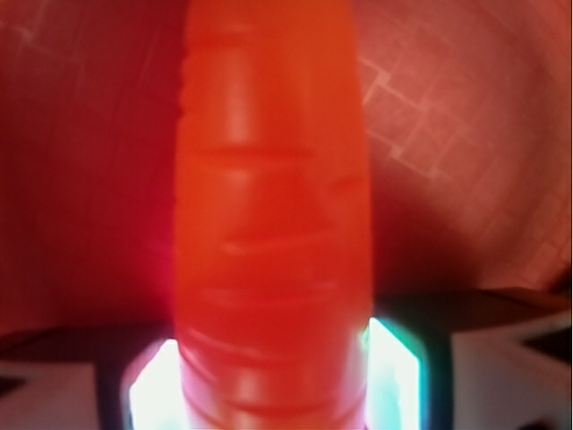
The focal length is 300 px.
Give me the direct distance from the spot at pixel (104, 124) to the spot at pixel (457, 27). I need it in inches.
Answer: 2.8 inches
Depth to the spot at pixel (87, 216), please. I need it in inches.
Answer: 2.4 inches from the camera.
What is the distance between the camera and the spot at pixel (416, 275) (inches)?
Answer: It's roughly 2.8 inches from the lens.
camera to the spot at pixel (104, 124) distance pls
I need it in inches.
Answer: I'd say 2.2 inches.
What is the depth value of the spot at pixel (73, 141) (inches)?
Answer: Its depth is about 2.2 inches.
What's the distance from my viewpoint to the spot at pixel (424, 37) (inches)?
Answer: It's roughly 2.1 inches from the lens.
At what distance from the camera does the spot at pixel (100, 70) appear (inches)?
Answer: Close to 2.0 inches.
